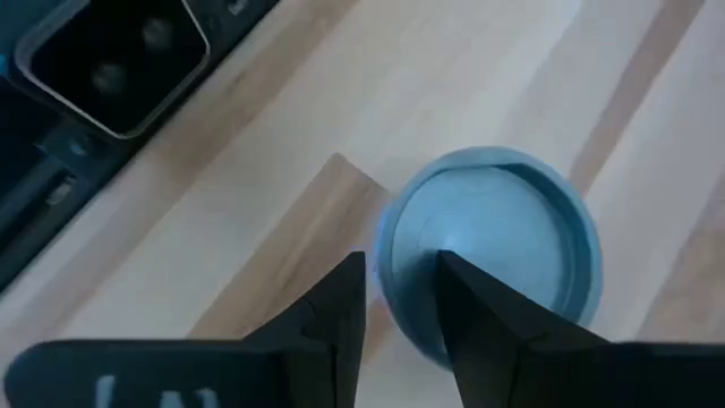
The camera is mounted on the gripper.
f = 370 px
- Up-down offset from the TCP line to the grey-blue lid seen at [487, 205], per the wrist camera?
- Up by 1.9cm.
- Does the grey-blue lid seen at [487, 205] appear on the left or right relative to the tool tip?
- Right.
